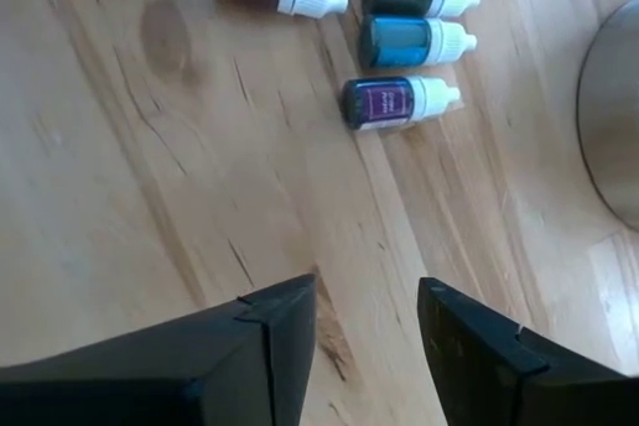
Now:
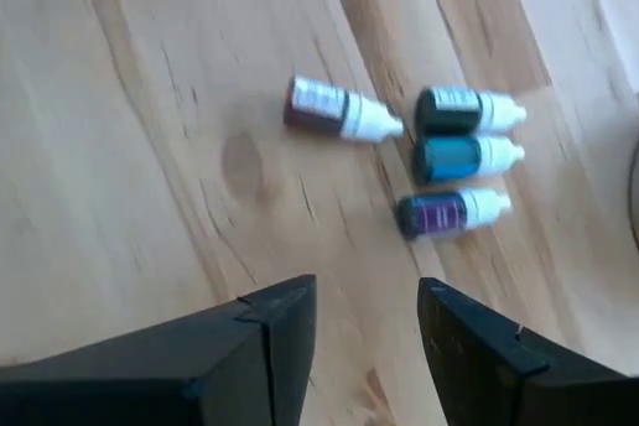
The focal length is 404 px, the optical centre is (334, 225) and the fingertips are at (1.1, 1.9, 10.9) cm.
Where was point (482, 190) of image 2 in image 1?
[431, 79]
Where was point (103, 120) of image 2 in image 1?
out of view
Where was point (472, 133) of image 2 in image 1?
[422, 14]
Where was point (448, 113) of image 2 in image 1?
out of view
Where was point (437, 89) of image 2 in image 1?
out of view
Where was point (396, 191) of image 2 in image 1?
[341, 77]
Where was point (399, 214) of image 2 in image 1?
[343, 101]
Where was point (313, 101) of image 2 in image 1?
out of view
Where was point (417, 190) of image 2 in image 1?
[364, 77]
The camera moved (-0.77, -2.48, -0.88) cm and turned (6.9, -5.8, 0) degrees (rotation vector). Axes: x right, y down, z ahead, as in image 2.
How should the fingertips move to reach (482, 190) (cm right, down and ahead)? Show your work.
Same point in image 1: (431, 79)
Lens distortion: small
With the camera's turn undone = (431, 79) rotated by (-6.9, 5.8, 0) degrees = (471, 129)
Parallax in y = 129 - 190 = -61 px
Pixels from centre = 129 - 225 = -96 px
Depth = (focal length · move down - pixels from centre · move ahead) / parallax = (404 · (-2.48) - (-96) · (-0.88)) / (-61) = (-1001.92 - 84.48) / (-61) = -1086.4 / (-61) = 17.8 cm
Right of the camera = (x - centre x) · depth / focal length = (482 - 334) · 17.8 / 404 = 6.5 cm
Down from the camera = (y - centre y) · depth / focal length = (190 - 225) · 17.8 / 404 = -1.5 cm
From the fingertips = (right, down, depth) - fingertips = (6.5, -1.5, 17.8) - (1.1, 1.9, 10.9) = (5.4, -3.4, 6.9) cm
Would the fingertips close on that exact spot? no
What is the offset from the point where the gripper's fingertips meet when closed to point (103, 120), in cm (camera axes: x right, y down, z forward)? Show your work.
Same point in image 1: out of view, so can't triangulate
Depth ≈ 15.4 cm
Right of the camera = (x - centre x) · depth / focal length = (103 - 334) · 15.4 / 404 = -8.8 cm
Down from the camera = (y - centre y) · depth / focal length = (120 - 225) · 15.4 / 404 = -4.0 cm
From the fingertips = (right, down, depth) - fingertips = (-8.8, -4.0, 15.4) - (1.1, 1.9, 10.9) = (-9.9, -5.9, 4.5) cm
Would the fingertips close on that exact spot? no
